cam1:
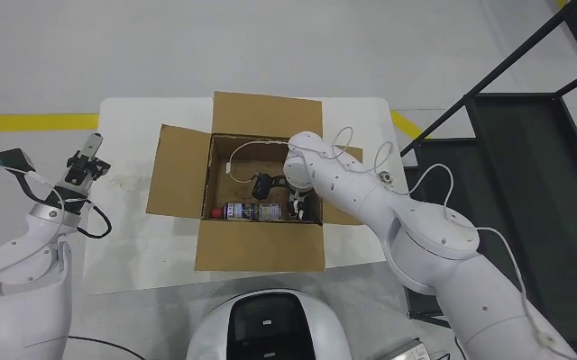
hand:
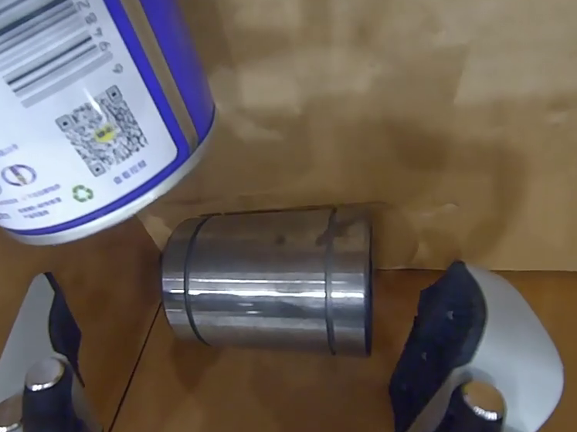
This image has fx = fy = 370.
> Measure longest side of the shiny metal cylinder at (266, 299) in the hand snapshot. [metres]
Around 0.075 m long.
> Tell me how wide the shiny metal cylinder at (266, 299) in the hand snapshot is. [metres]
That'd be about 0.050 m.
